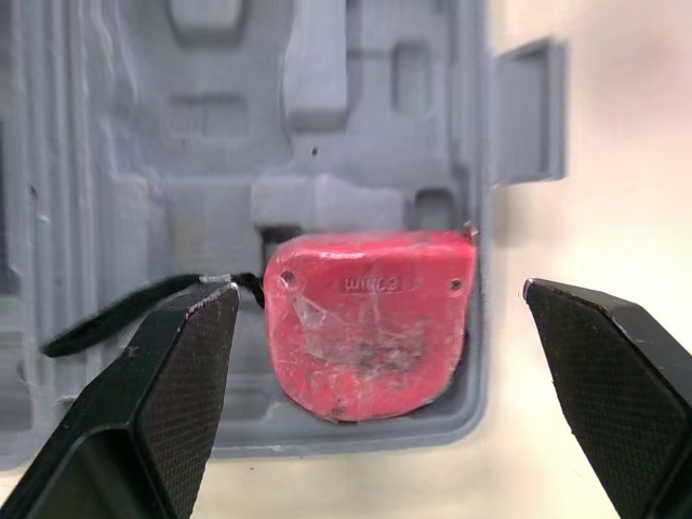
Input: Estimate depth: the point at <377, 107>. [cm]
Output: 13.3 centimetres
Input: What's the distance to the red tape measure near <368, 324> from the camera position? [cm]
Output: 11.5 centimetres
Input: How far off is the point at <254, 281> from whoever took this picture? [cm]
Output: 13.2 centimetres
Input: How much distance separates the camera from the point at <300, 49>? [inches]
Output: 5.0 inches
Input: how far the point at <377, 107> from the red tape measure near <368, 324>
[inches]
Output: 2.7 inches
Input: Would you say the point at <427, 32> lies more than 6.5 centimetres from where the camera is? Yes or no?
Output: Yes
